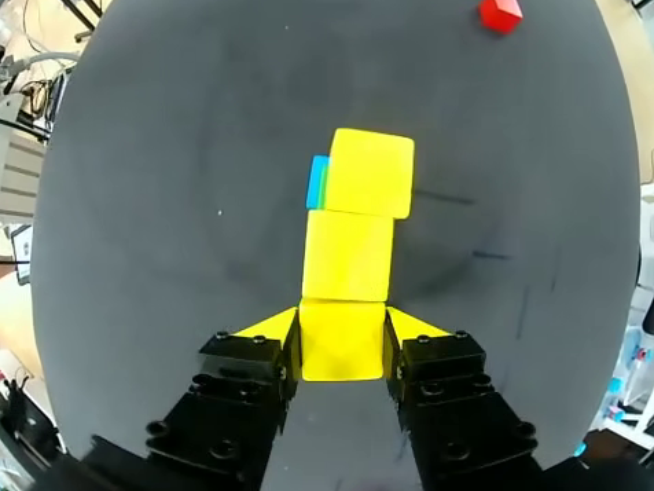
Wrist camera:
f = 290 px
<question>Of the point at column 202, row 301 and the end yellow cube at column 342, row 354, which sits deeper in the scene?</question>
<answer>the point at column 202, row 301</answer>
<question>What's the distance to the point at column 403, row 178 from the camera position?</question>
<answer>0.099 m</answer>
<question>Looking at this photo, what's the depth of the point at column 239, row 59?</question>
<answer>0.178 m</answer>
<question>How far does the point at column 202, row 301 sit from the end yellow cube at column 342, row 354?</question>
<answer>0.124 m</answer>
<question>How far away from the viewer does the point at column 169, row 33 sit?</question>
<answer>0.174 m</answer>
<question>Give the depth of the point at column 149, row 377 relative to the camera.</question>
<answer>0.187 m</answer>
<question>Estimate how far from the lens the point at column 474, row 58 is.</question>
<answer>0.182 m</answer>
